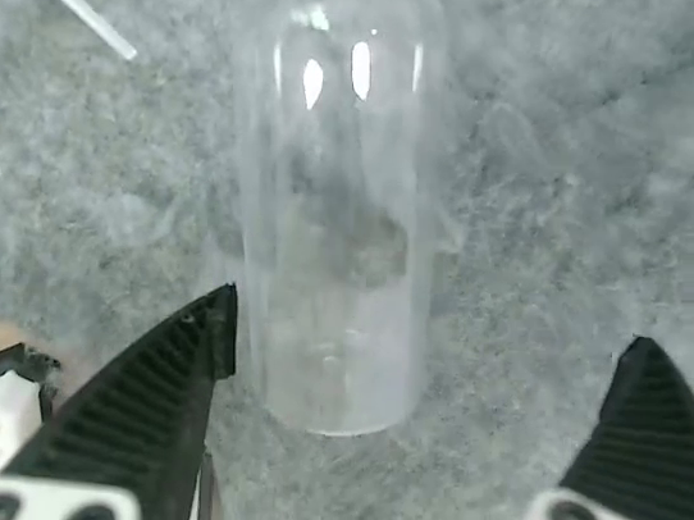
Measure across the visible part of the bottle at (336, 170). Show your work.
Actual size ≈ 5.0 cm
Edge pixels: (238, 170), (433, 170)
Size in pixels = 433 - 238 = 195 px
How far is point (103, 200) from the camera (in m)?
0.149
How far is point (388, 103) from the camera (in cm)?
14.0
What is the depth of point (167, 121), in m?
0.142
